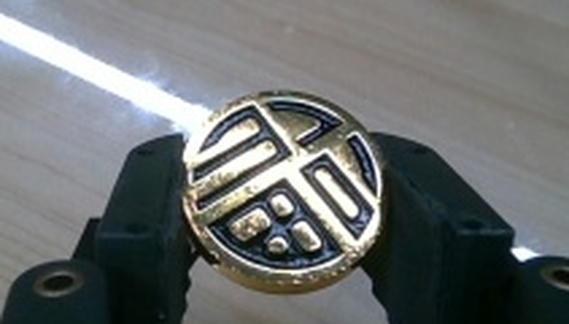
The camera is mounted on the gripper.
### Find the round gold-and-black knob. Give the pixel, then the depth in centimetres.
<284, 190>, 9.0 centimeters

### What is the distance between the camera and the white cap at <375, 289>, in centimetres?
white cap not found

